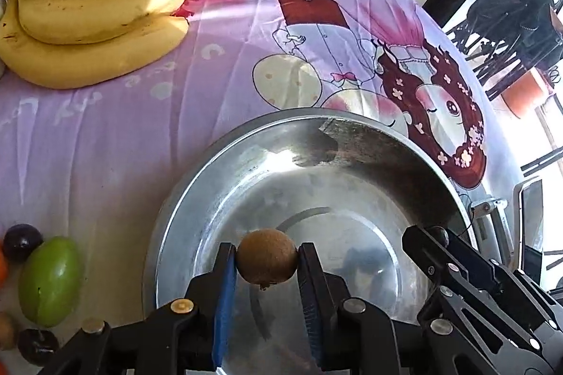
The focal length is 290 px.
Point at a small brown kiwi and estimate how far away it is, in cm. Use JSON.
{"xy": [266, 254], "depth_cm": 10.9}
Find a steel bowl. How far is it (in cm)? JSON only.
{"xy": [340, 182], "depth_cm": 21.2}
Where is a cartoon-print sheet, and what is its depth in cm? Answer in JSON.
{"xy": [87, 164], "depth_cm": 17.1}
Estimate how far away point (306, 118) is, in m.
0.187
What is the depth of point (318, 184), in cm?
20.7
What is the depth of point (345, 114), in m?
0.196
